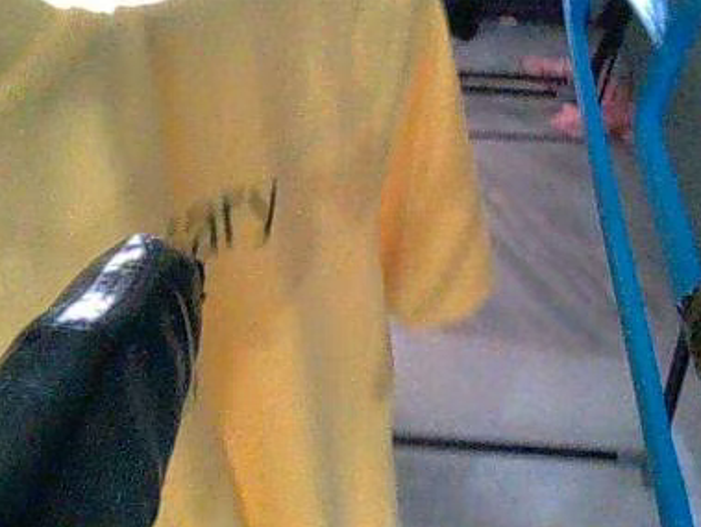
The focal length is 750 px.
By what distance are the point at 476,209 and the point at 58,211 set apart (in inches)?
9.28

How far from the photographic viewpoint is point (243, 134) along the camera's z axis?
24.5 cm

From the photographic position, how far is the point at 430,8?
0.929ft

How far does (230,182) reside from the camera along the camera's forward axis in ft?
0.82

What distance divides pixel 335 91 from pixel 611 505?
0.77 meters

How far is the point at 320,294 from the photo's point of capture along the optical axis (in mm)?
324

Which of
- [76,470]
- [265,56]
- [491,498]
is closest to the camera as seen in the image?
[76,470]

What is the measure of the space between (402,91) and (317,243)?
0.07 m

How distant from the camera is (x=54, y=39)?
169mm

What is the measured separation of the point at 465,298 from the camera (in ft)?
1.37

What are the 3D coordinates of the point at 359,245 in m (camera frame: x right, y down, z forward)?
(0.004, -0.008, 0.329)

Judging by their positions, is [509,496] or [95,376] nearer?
[95,376]

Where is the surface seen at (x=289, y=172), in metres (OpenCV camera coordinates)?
(-0.022, -0.032, 0.270)

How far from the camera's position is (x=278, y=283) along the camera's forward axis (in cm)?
29.5

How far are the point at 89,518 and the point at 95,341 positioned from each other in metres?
0.02

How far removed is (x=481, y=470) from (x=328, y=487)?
0.56m

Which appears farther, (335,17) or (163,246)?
(335,17)

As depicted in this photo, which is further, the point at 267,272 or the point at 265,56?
the point at 267,272

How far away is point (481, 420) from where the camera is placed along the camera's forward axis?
3.175 feet

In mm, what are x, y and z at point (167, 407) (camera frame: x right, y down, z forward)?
(-21, 16, 87)

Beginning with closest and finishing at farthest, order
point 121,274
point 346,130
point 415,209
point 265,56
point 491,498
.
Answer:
point 121,274
point 265,56
point 346,130
point 415,209
point 491,498

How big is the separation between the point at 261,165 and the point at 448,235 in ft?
0.48

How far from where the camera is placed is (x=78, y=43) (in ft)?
0.57
